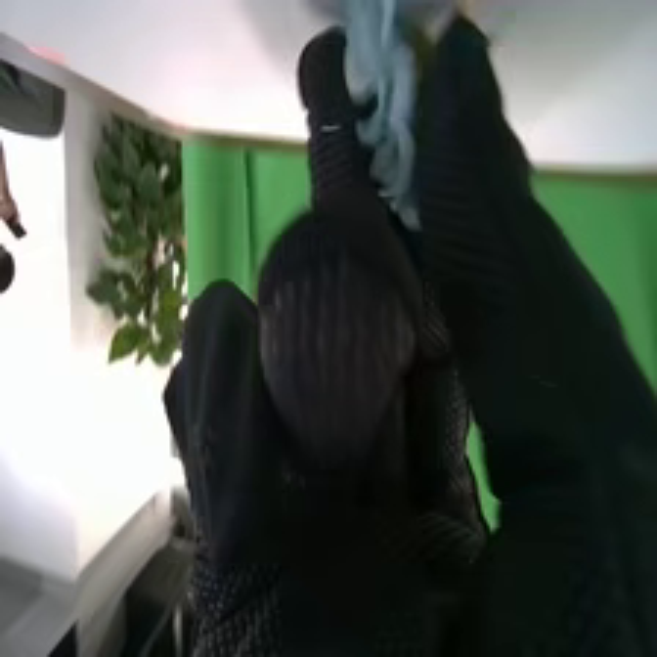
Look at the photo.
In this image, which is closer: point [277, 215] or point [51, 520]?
point [277, 215]

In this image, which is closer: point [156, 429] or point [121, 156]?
point [121, 156]

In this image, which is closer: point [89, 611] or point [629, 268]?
point [629, 268]

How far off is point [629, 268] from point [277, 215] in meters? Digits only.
1.08

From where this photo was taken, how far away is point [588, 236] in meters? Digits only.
0.93

